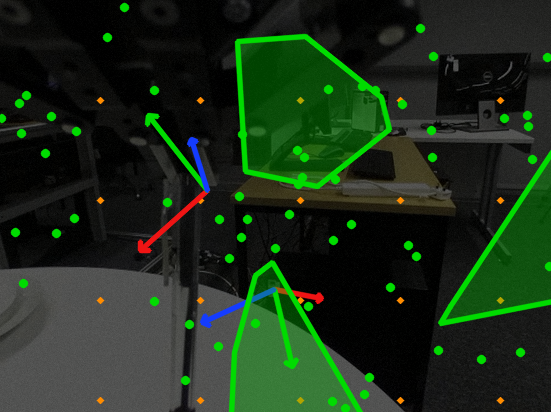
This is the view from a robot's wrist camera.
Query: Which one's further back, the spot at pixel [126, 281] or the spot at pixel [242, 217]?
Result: spot at pixel [242, 217]
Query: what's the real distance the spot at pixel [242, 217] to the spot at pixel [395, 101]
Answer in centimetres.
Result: 256
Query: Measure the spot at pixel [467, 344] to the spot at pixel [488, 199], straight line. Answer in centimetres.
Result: 132
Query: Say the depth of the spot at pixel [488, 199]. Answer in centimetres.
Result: 271
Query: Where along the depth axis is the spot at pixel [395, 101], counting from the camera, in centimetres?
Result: 334
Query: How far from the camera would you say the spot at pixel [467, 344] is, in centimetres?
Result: 170
